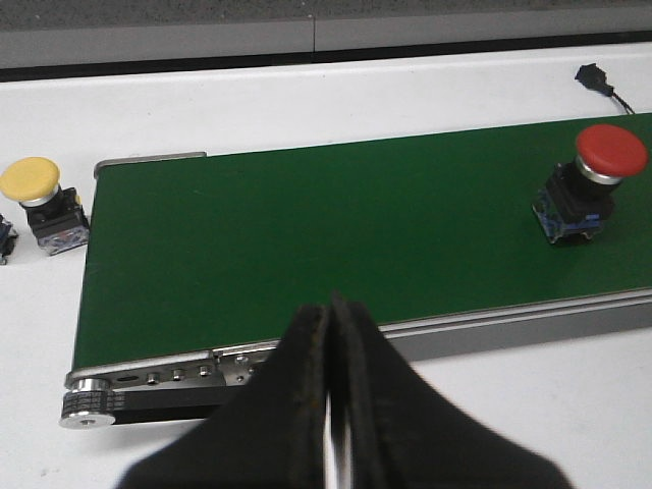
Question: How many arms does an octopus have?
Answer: An octopus has eight arms.

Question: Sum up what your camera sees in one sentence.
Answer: A green-topped conveyor belt with a metal frame sits on a white surface, with a red-topped dark block on the belt and a yellow-topped one to its left.

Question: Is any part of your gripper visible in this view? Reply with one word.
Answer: Yes

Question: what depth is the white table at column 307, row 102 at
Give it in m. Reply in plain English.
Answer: The white table at column 307, row 102 sits about 0.509 m away.

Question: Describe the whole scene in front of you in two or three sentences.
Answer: A conveyor with a flat green belt and a metal frame lies across a white surface. A dark block with a round red top stands on the right part of the belt, while a similar block with a yellow top stands off the belt on the left. A dark, blurry part of the gripper reaches in from the bottom of the view, and a small black connector on a cable lies behind the belt.

